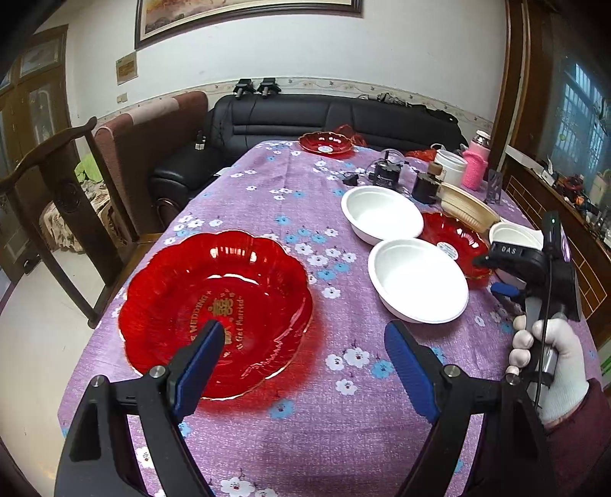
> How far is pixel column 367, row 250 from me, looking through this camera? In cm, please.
~34.1 cm.
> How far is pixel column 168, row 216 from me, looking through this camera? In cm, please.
~126.2 cm.
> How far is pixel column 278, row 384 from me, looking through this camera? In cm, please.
~19.6 cm.
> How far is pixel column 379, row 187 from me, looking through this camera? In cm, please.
~38.3 cm.
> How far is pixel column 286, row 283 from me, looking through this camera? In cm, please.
~25.8 cm.
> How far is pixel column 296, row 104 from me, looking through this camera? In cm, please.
~128.9 cm.
